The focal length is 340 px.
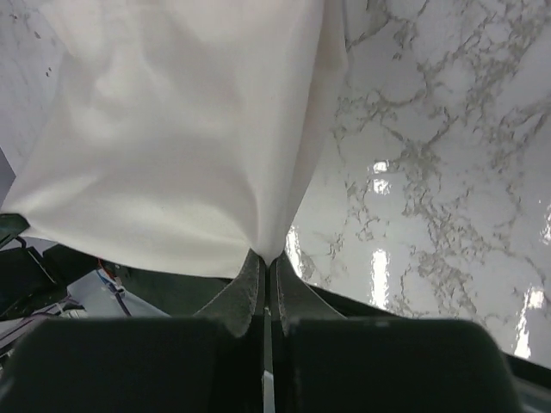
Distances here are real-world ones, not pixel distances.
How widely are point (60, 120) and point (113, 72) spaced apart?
0.221 feet

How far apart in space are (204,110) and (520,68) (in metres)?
0.168

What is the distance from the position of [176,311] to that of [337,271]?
0.943ft

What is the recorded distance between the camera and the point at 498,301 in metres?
0.185

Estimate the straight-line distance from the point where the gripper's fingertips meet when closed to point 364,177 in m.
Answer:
0.085

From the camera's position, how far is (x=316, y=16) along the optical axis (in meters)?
0.160

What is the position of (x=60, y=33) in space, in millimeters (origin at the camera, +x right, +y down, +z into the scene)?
(-185, -151, 289)

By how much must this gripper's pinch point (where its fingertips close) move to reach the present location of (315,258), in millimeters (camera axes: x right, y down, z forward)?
(34, 18, 108)

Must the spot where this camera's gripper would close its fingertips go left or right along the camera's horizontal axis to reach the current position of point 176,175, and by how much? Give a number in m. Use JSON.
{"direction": "left", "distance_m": 0.062}

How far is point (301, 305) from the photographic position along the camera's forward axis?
0.084 meters

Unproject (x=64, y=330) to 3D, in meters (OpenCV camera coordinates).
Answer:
(-0.021, 0.012, 0.033)

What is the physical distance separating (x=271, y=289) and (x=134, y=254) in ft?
0.534

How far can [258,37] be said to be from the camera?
186mm

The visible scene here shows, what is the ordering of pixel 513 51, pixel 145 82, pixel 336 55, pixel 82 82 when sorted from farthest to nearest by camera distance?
1. pixel 82 82
2. pixel 145 82
3. pixel 336 55
4. pixel 513 51

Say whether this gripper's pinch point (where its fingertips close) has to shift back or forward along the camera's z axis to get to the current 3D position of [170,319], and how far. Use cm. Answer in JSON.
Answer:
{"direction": "back", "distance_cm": 11.5}

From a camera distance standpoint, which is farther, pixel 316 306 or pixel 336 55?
pixel 336 55

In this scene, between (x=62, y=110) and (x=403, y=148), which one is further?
(x=62, y=110)

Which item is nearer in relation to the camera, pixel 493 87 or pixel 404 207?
pixel 493 87

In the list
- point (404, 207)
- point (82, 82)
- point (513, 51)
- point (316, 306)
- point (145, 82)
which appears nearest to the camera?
point (316, 306)

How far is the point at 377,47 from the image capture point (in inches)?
6.40

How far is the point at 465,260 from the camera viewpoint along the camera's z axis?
18.6 centimetres

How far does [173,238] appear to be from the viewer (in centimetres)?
21.7

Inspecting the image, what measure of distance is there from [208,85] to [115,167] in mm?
94

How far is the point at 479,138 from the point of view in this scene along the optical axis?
6.08 inches

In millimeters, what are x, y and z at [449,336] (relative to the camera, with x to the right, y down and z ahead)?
(17, 13, 33)

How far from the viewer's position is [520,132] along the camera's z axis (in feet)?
0.472

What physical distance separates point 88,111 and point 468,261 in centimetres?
29.3
